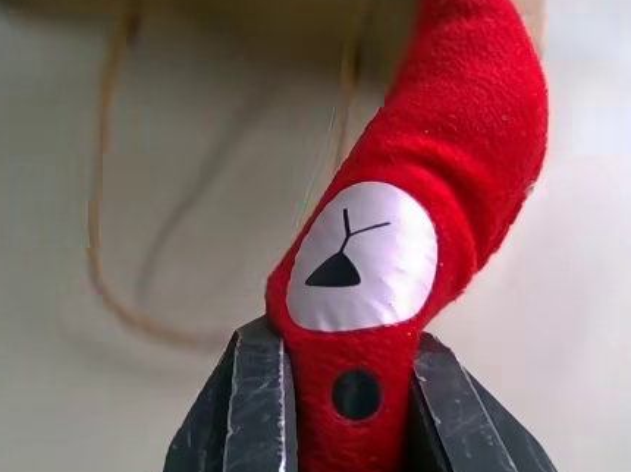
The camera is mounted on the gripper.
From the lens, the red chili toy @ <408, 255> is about 7.7 centimetres away.
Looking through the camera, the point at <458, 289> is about 8.2 centimetres away.
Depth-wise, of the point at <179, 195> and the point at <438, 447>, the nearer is the point at <438, 447>.
